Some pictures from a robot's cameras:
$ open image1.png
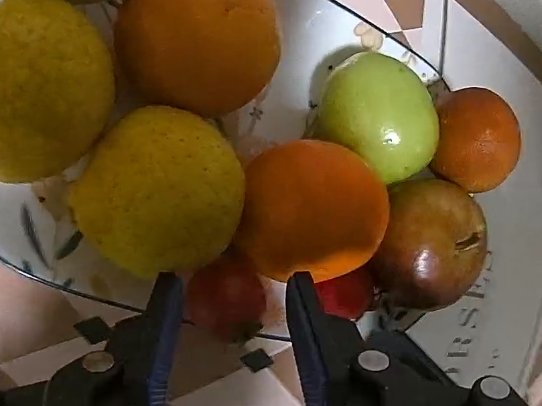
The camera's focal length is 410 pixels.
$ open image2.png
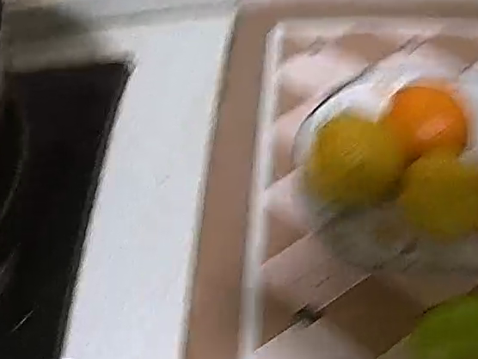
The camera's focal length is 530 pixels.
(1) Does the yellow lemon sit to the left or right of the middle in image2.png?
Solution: Right
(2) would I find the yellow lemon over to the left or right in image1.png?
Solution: Left
